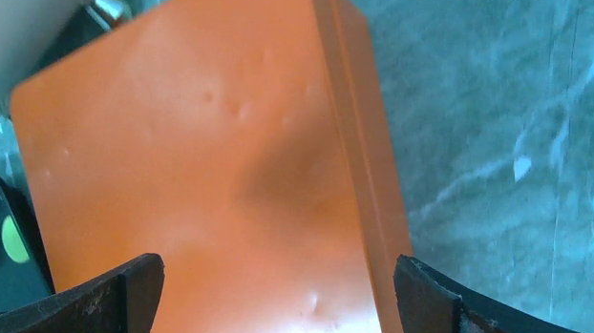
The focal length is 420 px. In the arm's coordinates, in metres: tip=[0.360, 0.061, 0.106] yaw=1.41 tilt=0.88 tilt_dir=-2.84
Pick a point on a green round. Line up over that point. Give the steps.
Green round: pixel (15, 239)
Where the gripper would land: (308, 252)
Offset right in the picture ~ -0.322 m
Offset up in the picture ~ -0.030 m (measured parallel to the ground, though from here the point appears above the landing spot)
Picture right, in the arm's axes = (cos(yaw), sin(yaw)) = (cos(1.41), sin(1.41)) = (0.160, 0.987)
Picture up, in the arm's axes = (-sin(yaw), cos(yaw)) = (-0.987, 0.160)
Move = offset right * picture right + offset up * picture up = -0.322 * (0.160, 0.987) + (-0.030) * (-0.987, 0.160) = (-0.022, -0.323) m
Goal = tip + move = (0.360, 0.061) + (-0.022, -0.323) = (0.338, -0.262) m
Length of the move = sqrt((-0.022)**2 + (-0.323)**2) = 0.324 m
Already lined up (within 0.02 m)? 0.324 >= 0.02, so no
